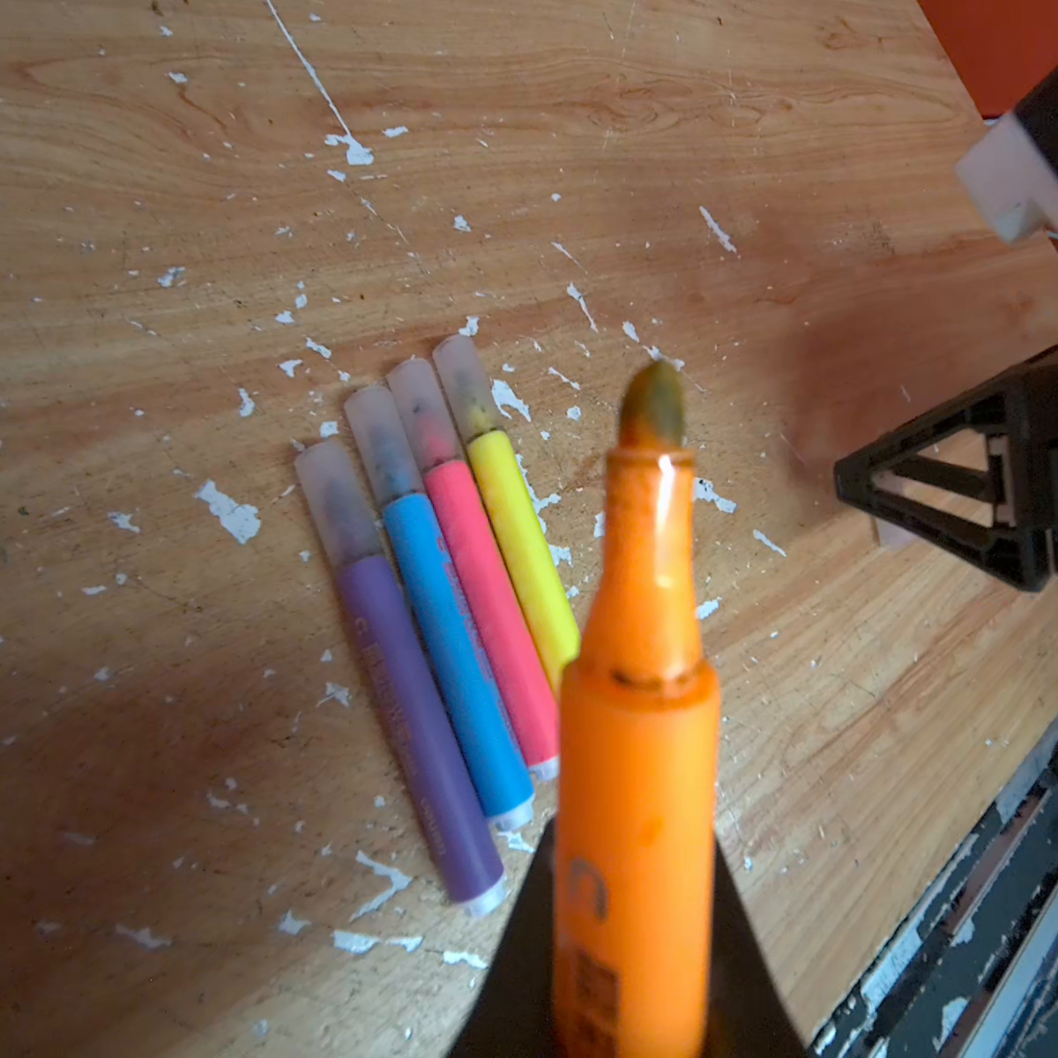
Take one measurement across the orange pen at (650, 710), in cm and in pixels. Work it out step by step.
Actual size ≈ 1.4 cm
Edge pixels: (561, 707), (720, 713)
Size in pixels = sqrt((720 - 561)^2 + (713 - 707)^2) = 159 px
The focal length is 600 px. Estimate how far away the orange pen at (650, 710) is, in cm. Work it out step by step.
Depth = focal length * actual size / size in pixels = 600 * 1.4 / 159 = 5.3 cm
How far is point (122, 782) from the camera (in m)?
0.146
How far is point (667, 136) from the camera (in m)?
0.314
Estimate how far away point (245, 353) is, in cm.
18.9
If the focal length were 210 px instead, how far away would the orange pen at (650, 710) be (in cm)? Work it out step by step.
Depth = focal length * actual size / size in pixels = 210 * 1.4 / 159 = 1.8 cm
